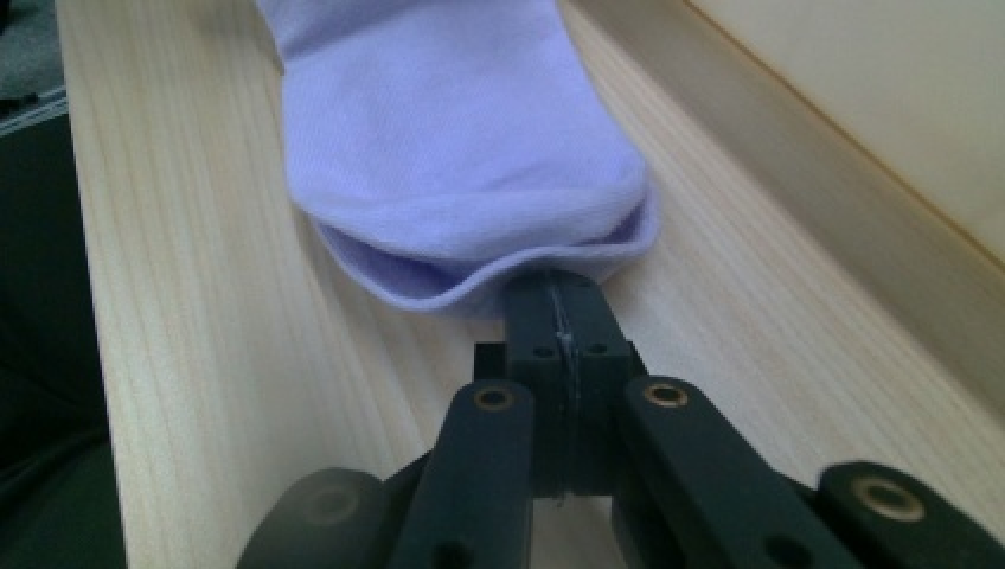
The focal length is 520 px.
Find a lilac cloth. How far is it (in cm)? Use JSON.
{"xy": [470, 178], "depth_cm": 11.5}
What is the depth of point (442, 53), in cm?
14.3
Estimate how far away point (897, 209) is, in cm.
12.0
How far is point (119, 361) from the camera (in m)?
0.119
